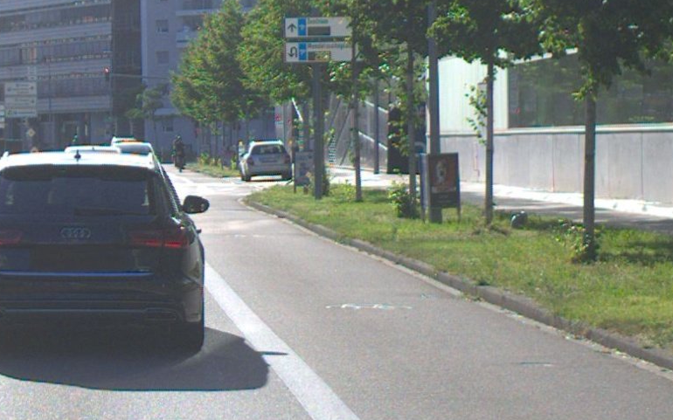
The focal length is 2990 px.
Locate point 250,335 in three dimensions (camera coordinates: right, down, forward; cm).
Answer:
(-66, 95, 2291)

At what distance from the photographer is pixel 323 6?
7261 centimetres

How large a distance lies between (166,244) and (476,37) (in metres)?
33.3

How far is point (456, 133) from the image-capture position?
49071 mm

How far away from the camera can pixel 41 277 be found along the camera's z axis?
20.2 m

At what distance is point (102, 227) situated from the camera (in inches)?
795

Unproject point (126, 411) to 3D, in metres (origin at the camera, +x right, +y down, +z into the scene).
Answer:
(-1.16, 1.11, 16.55)

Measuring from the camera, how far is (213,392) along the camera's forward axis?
1752cm

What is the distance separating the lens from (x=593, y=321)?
24.3 metres

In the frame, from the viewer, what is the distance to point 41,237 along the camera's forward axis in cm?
2026

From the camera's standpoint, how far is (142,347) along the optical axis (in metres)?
21.2

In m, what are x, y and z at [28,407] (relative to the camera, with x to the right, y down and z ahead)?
(-1.72, 1.10, 16.67)

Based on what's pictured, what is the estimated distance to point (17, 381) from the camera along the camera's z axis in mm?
18560
